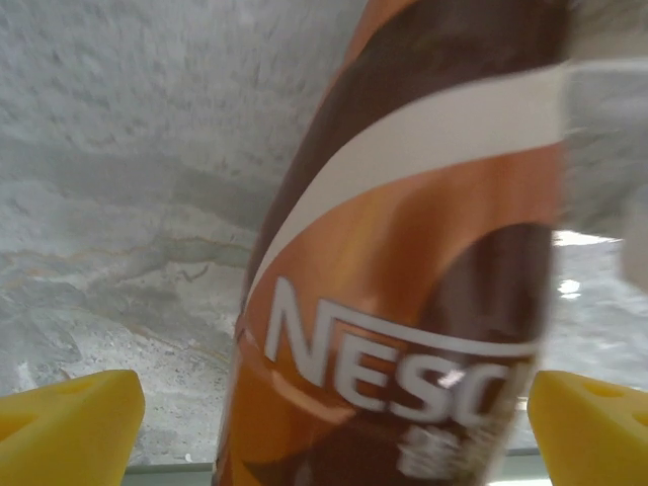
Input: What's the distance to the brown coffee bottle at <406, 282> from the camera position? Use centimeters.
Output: Around 5.1 cm
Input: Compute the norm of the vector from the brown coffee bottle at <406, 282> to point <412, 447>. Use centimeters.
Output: Around 2.3 cm
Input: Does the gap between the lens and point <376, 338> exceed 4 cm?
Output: Yep
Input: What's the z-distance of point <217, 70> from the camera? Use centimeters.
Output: Around 9.0 cm
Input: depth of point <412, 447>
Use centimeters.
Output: Around 5.3 cm
